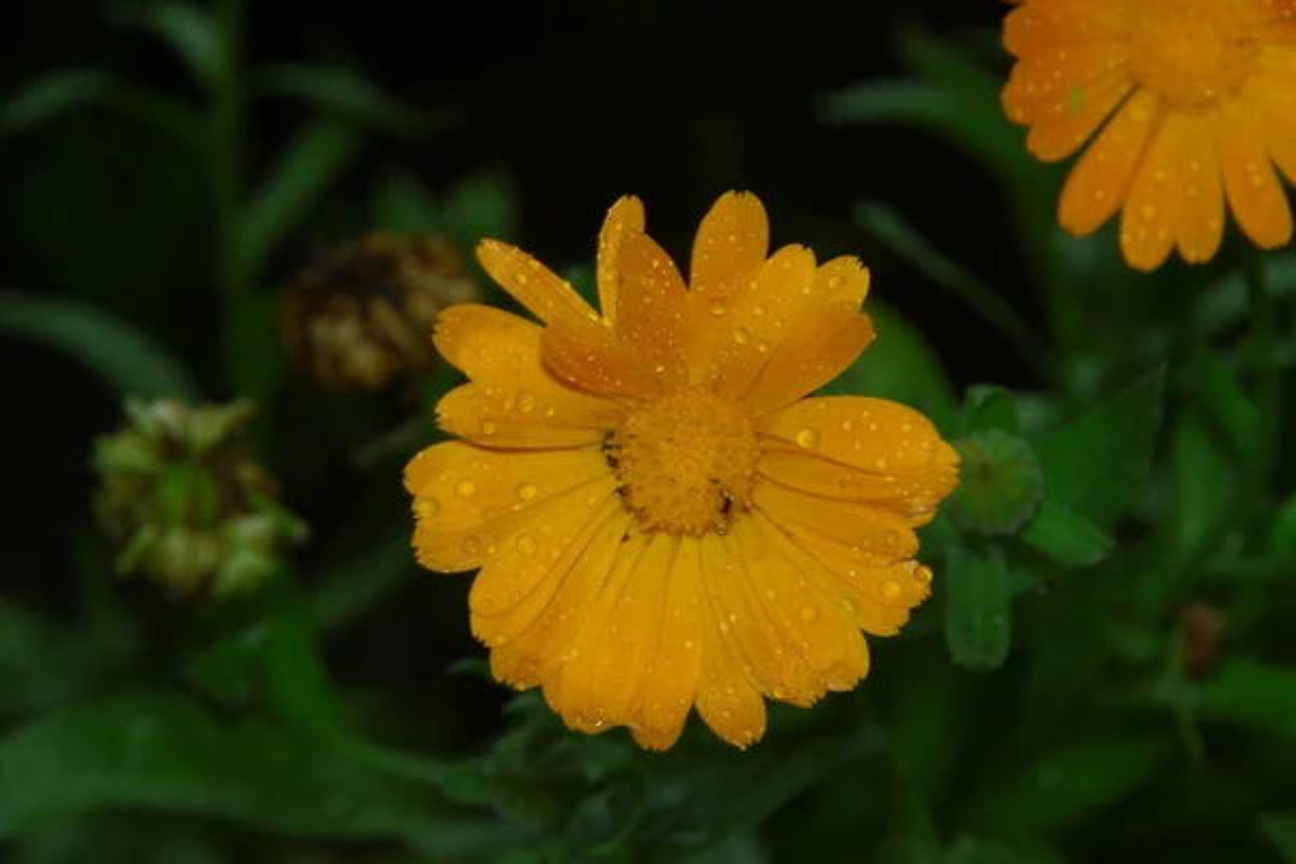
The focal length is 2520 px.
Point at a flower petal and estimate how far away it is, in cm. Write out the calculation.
Location: (675, 653)
Endpoints: (657, 748), (696, 538)
Size in the image = sqrt((696 - 657)**2 + (748 - 538)**2) = 214 px
Real size ~ 2.1 cm
Distance = focal length * real size / size in the image = 2520 * 2.1 / 214 = 24.7 cm
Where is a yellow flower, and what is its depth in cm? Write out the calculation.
Location: (675, 482)
Endpoints: (493, 240), (808, 703)
Size in the image = sqrt((808 - 493)**2 + (703 - 240)**2) = 560 px
Real size ~ 5.6 cm
Distance = focal length * real size / size in the image = 2520 * 5.6 / 560 = 25.2 cm
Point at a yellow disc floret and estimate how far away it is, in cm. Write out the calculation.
Location: (685, 463)
Endpoints: (610, 461), (754, 465)
Size in the image = sqrt((754 - 610)**2 + (465 - 461)**2) = 144 px
Real size ~ 1.5 cm
Distance = focal length * real size / size in the image = 2520 * 1.5 / 144 = 26.2 cm
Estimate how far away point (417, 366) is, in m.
0.337
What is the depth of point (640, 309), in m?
0.248
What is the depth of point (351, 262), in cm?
33.7
